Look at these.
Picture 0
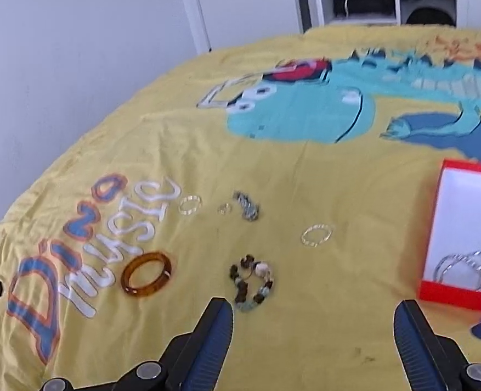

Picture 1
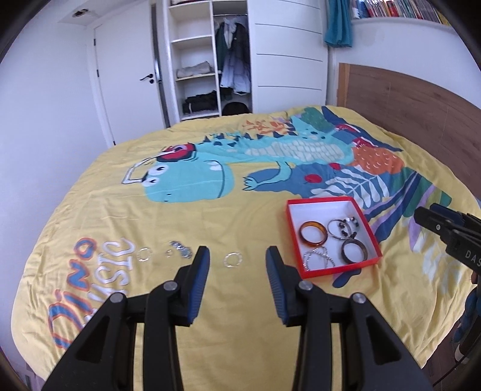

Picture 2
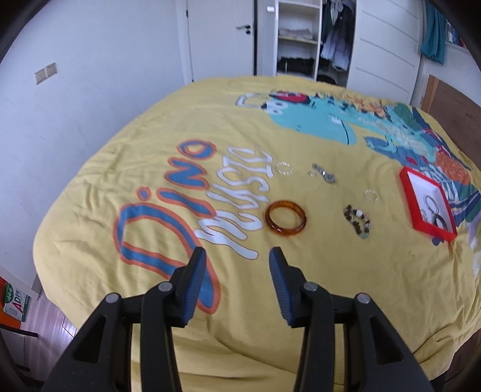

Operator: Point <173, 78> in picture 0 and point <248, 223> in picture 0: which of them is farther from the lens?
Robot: point <173, 78> in picture 0
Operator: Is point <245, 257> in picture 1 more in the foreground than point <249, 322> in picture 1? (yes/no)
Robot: no
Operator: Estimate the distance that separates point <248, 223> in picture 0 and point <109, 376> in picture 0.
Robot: 273 mm
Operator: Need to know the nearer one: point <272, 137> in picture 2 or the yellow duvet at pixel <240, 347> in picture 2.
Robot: the yellow duvet at pixel <240, 347> in picture 2
